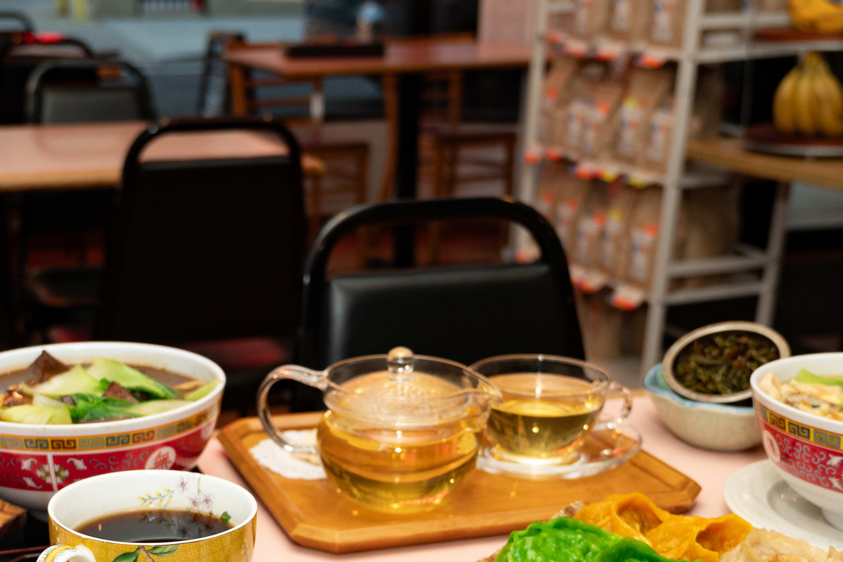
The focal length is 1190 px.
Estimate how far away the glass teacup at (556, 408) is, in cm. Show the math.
Edges: (484, 440), (640, 440)
Actual size ≈ 14.6 cm
Size in the image = 640 - 484 = 156 px
Distance from the camera = focal length * actual size / size in the image = 1190 * 14.6 / 156 = 111.4 cm
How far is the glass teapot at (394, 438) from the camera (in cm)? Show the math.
Edges: (257, 397), (500, 397)
Actual size ≈ 20.3 cm
Size in the image = 500 - 257 = 243 px
Distance from the camera = focal length * actual size / size in the image = 1190 * 20.3 / 243 = 99.4 cm
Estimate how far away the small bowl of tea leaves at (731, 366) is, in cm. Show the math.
Edges: (664, 354), (788, 354)
Actual size ≈ 12.7 cm
Size in the image = 788 - 664 = 124 px
Distance from the camera = focal length * actual size / size in the image = 1190 * 12.7 / 124 = 121.9 cm
